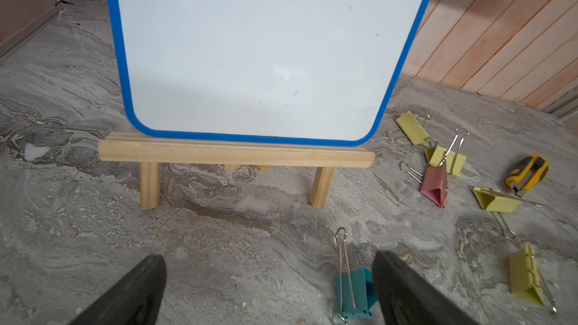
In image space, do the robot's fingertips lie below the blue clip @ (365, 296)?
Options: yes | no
no
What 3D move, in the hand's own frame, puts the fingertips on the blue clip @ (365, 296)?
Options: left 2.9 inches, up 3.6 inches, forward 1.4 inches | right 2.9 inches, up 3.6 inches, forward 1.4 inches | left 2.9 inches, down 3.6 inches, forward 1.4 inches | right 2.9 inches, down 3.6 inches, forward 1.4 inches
right 2.9 inches, down 3.6 inches, forward 1.4 inches
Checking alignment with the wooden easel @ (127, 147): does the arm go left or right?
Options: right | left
left
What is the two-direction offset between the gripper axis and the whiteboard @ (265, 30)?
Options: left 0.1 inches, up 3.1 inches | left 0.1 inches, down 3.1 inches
left 0.1 inches, up 3.1 inches
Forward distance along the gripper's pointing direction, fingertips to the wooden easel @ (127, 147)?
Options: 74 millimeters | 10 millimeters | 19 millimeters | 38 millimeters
74 millimeters
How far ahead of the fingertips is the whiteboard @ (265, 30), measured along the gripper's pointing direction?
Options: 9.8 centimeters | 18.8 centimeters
9.8 centimeters
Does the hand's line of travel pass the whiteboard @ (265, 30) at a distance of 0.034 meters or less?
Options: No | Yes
No
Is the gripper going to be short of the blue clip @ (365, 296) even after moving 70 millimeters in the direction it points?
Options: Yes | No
No
